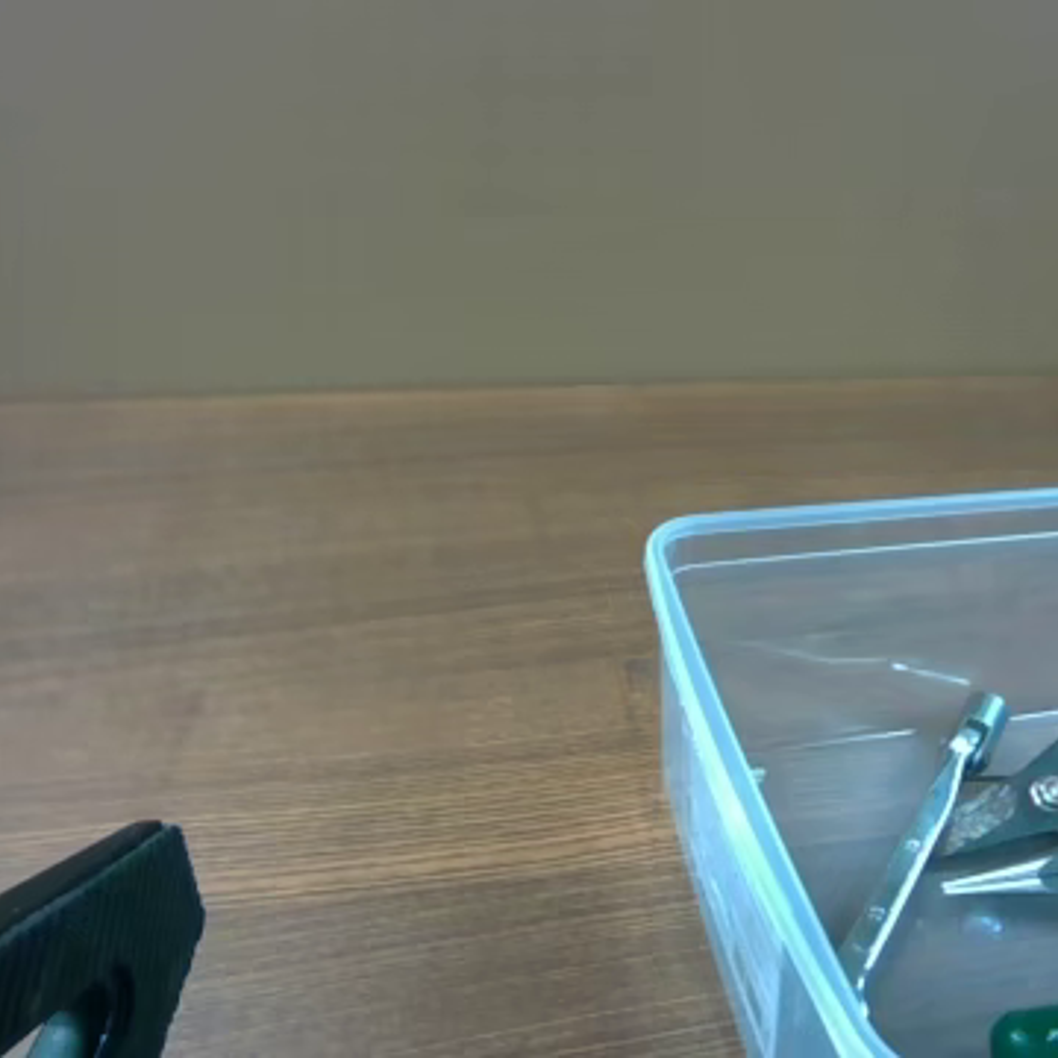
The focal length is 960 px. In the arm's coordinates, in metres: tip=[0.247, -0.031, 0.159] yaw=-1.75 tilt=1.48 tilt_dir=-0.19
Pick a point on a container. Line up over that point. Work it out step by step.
Container: at (697, 706)
Where the gripper would land: below the image
Error right in the image ≈ 0.016 m
Error up in the image ≈ 0.111 m
Image right, in the arm's axes = (cos(yaw), sin(yaw)) = (cos(-1.75), sin(-1.75)) = (-0.178, -0.984)
Image up, in the arm's axes = (-sin(yaw), cos(yaw)) = (0.984, -0.178)
Move = error right × image right + error up × image up = 0.016 × (-0.178, -0.984) + 0.111 × (0.984, -0.178) = (0.106, -0.036) m
Goal = tip + move = (0.247, -0.031) + (0.106, -0.036) = (0.353, -0.067) m
Distance to move = √(0.106² + (-0.036)²) = 0.112 m
Lined up before moving (within 0.02 m)? 0.112 ≥ 0.02, so no
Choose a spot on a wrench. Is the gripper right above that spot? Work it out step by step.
Wrench: at (924, 833)
Where the gripper would land: below the image
Error right in the image ≈ 0.099 m
Error up in the image ≈ 0.153 m
Image right, in the arm's axes = (cos(yaw), sin(yaw)) = (cos(-1.75), sin(-1.75)) = (-0.178, -0.984)
Image up, in the arm's axes = (-sin(yaw), cos(yaw)) = (0.984, -0.178)
Move = error right × image right + error up × image up = 0.099 × (-0.178, -0.984) + 0.153 × (0.984, -0.178) = (0.133, -0.125) m
Goal = tip + move = (0.247, -0.031) + (0.133, -0.125) = (0.380, -0.156) m
Distance to move = √(0.133² + (-0.125)²) = 0.183 m
Lined up (within 0.02 m)? 0.183 ≥ 0.02, so no
